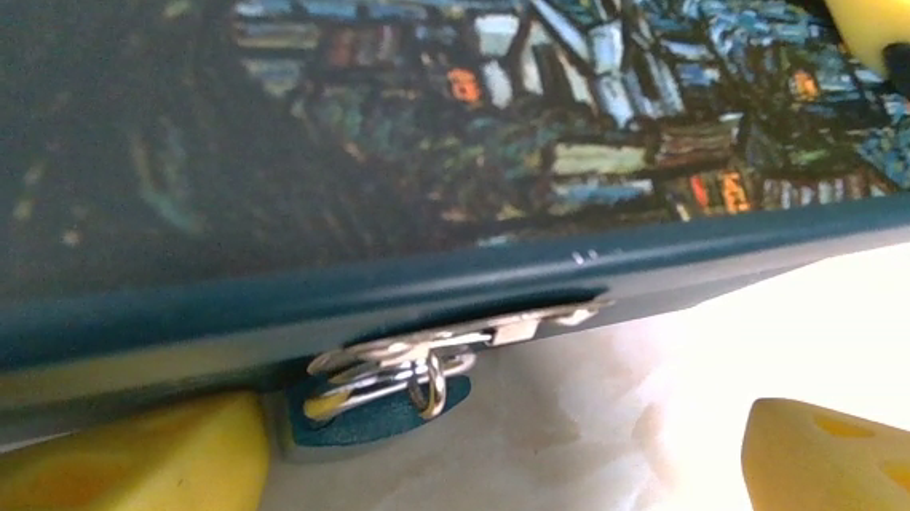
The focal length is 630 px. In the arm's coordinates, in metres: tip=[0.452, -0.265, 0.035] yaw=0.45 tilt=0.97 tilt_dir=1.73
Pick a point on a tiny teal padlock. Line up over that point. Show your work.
Tiny teal padlock: at (371, 417)
Going straight down, the gripper lands at: (463, 436)
Gap right in the image ≈ -0.020 m
Gap up in the image ≈ 0.001 m
Image right, in the arm's axes = (cos(yaw), sin(yaw)) = (cos(0.45), sin(0.45)) = (0.900, 0.435)
Image up, in the arm's axes = (-sin(yaw), cos(yaw)) = (-0.435, 0.900)
Move = gap right * image right + gap up * image up = -0.020 * (0.900, 0.435) + 0.001 * (-0.435, 0.900) = (-0.018, -0.008) m
Target = tip + move = (0.452, -0.265) + (-0.018, -0.008) = (0.434, -0.273) m
Distance to move = sqrt((-0.018)^2 + (-0.008)^2) = 0.01970 m
Lined up before moving (within 0.02 m)? 0.01970 < 0.02, so yes
